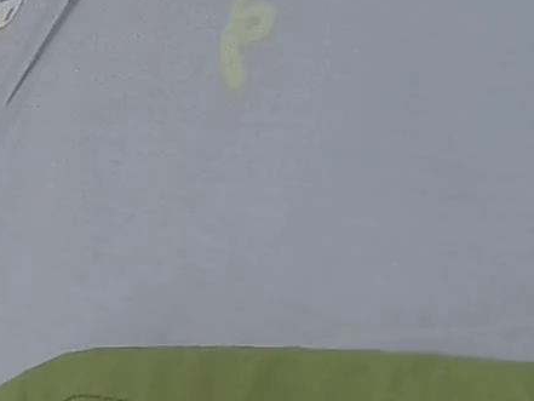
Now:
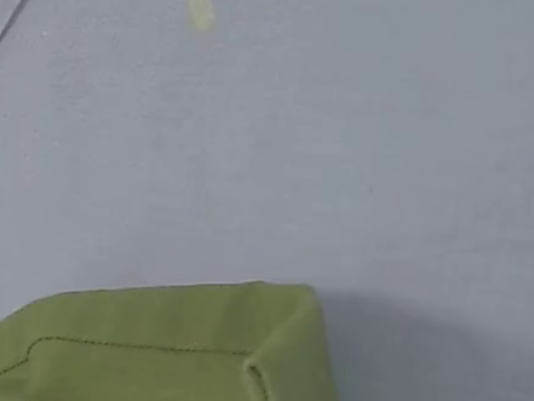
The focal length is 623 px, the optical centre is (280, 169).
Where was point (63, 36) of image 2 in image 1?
[90, 80]
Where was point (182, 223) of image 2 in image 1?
[215, 285]
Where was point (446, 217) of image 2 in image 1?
[475, 300]
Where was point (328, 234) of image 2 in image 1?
[361, 308]
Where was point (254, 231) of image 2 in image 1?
[288, 300]
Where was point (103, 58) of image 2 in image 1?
[132, 108]
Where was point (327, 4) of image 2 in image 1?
[360, 75]
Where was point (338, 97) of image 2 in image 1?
[371, 172]
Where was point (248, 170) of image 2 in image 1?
[282, 238]
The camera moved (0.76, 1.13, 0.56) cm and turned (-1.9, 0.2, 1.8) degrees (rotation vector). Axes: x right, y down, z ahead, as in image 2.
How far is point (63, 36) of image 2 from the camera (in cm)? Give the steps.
In image 1: (90, 80)
Lens distortion: too large to triangulate
Depth ~ 24.2 cm
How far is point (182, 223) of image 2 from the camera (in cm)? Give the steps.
In image 1: (215, 285)
Lens distortion: small
With the camera's turn undone = (215, 285) rotated by (1.9, -0.2, -1.8) degrees = (217, 266)
Disparity in y = 266 - 223 = 43 px
Pixels from centre = 266 - 169 = 97 px
Depth = (focal length * move down - pixels from centre * move ahead) / disparity = (623 * 1.13 - 97 * 0.56) / 43 = (703.99 - 54.32) / 43 = 649.67 / 43 = 15.1 cm
